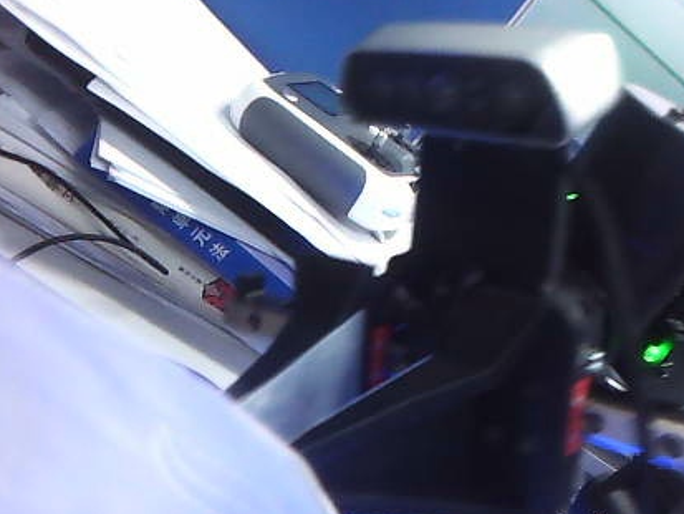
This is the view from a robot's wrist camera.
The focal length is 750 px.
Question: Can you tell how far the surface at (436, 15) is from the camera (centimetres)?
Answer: 68.9 centimetres

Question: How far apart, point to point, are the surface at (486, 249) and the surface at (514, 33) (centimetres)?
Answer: 6.2 centimetres

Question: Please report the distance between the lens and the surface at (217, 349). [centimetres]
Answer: 54.0 centimetres

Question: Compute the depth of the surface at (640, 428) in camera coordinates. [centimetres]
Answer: 18.7 centimetres

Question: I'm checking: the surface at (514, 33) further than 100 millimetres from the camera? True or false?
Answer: true

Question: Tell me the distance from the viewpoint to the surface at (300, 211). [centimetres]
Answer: 51.5 centimetres

